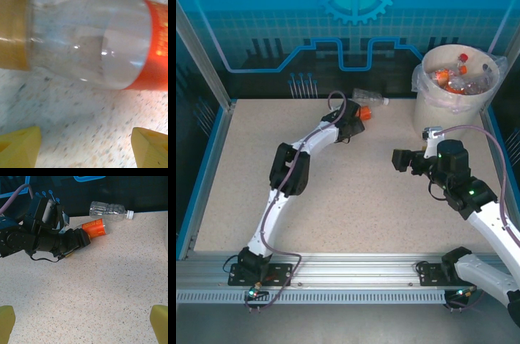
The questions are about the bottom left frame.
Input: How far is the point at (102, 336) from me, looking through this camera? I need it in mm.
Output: approx. 316 mm
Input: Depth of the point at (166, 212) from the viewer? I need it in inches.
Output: approx. 19.5 in
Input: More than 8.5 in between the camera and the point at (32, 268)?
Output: yes
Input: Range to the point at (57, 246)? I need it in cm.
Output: approx. 36.2 cm
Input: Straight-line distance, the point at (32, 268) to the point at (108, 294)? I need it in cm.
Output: approx. 30.5 cm
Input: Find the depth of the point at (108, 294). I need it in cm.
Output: approx. 37.3 cm
